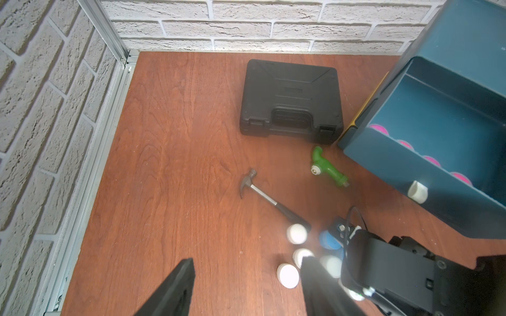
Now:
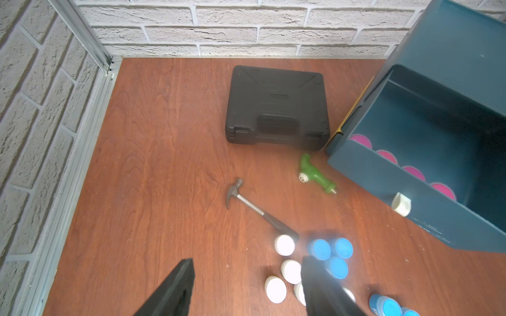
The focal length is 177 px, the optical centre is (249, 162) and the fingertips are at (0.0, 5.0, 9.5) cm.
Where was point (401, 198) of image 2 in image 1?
[418, 186]
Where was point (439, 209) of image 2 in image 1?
[457, 196]
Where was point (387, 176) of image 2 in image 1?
[405, 165]
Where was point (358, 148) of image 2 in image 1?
[377, 137]
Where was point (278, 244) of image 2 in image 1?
[291, 233]
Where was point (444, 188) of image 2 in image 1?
[462, 177]
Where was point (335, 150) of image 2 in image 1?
[351, 141]
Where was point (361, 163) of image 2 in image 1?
[379, 152]
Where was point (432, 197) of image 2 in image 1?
[450, 184]
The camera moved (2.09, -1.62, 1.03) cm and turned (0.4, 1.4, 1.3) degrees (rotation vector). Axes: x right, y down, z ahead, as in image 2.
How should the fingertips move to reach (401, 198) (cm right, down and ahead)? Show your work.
In image 1: (418, 186)
Lens distortion: small
With the camera's turn undone = (418, 186) rotated by (-0.4, -1.4, -1.3) degrees = (411, 183)
Disparity in y = 183 − 198 = -15 px
Pixels from centre = 183 − 162 = 21 px
Depth = (focal length × move down − pixels from centre × move ahead) ÷ disparity = (177 × (-1.62) − 21 × 1.03) ÷ (-15) = (-286.74 − 21.63) ÷ (-15) = -308.37 ÷ (-15) = 20.6 cm
Right of the camera ≈ 17.8 cm
Down from the camera ≈ 3.8 cm
Offset = (right, down, depth) − fingertips = (17.8, 3.8, 20.6) − (0.0, 5.0, 9.5) = (17.8, -1.2, 11.1) cm
Between the fingers? no
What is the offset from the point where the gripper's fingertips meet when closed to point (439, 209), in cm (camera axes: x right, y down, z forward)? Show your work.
In image 1: (457, 196)
Lens distortion: small
With the camera's turn undone = (457, 196) rotated by (-0.4, -1.4, -1.3) degrees = (448, 192)
Disparity in y = 192 − 209 = -17 px
Pixels from centre = 192 − 162 = 30 px
Depth = (focal length × move down − pixels from centre × move ahead) ÷ disparity = (177 × (-1.62) − 30 × 1.03) ÷ (-17) = (-286.74 − 30.9) ÷ (-17) = -317.64 ÷ (-17) = 18.7 cm
Right of the camera ≈ 20.2 cm
Down from the camera ≈ 4.5 cm
Offset = (right, down, depth) − fingertips = (20.2, 4.5, 18.7) − (0.0, 5.0, 9.5) = (20.2, -0.5, 9.2) cm
Between the fingers? no
